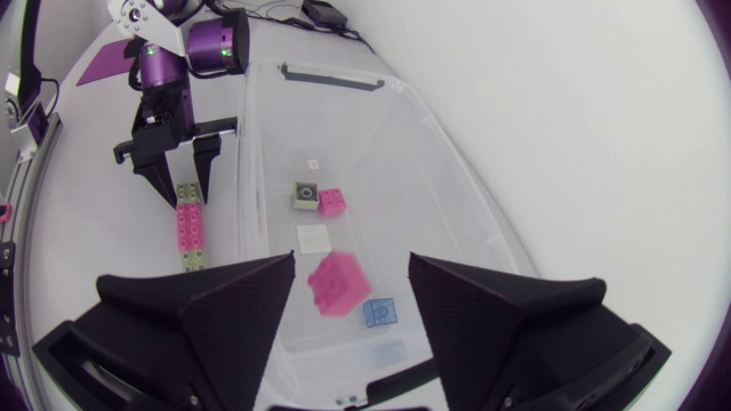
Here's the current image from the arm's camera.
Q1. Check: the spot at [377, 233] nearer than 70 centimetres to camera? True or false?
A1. true

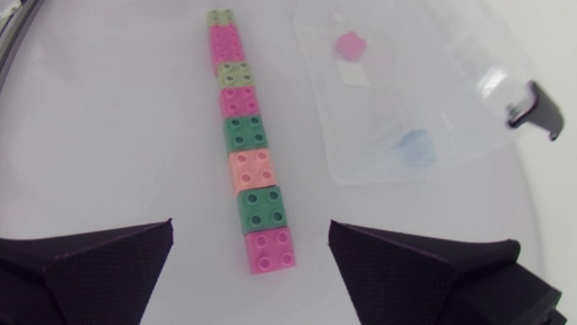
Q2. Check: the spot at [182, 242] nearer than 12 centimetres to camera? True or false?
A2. false

